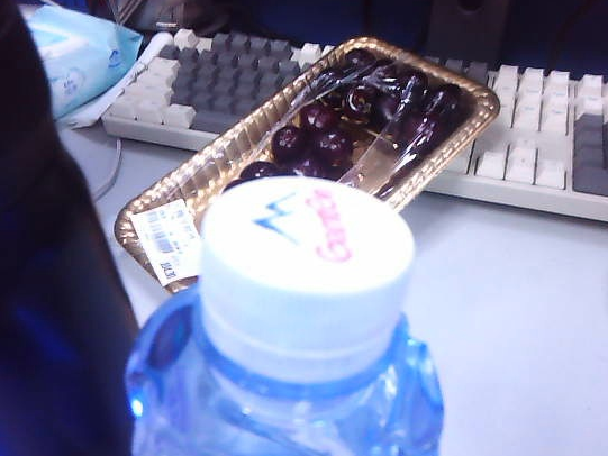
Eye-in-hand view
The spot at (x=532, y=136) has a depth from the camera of 0.362 m.
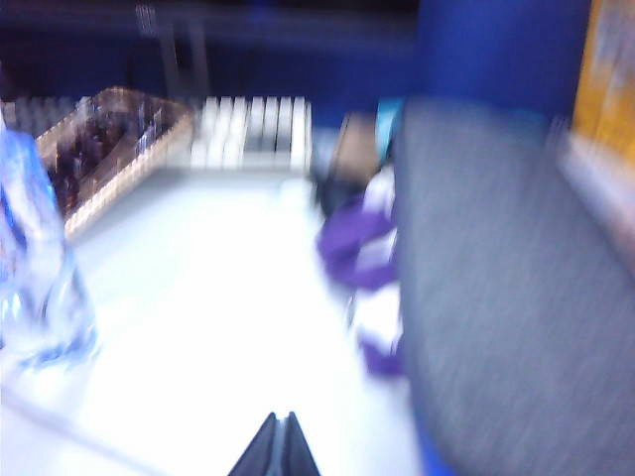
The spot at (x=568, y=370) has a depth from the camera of 0.231 m.
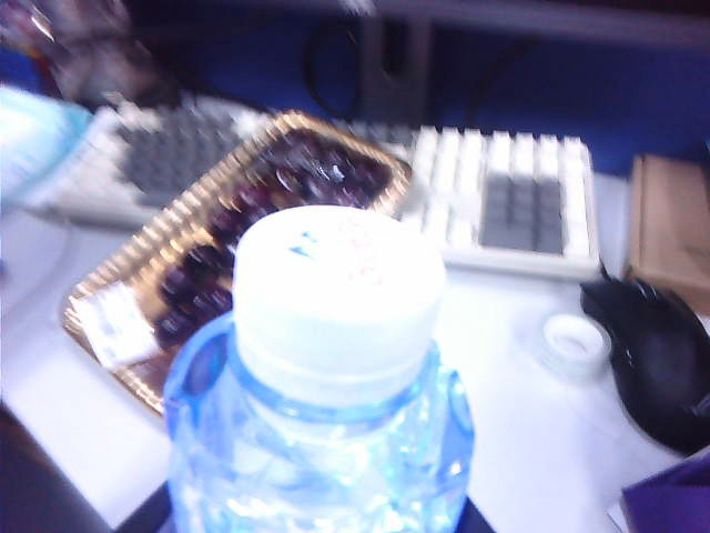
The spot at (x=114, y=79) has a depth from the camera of 0.532 m.
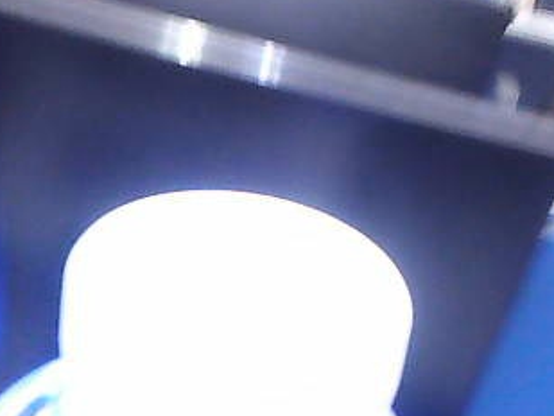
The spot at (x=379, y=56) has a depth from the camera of 0.603 m.
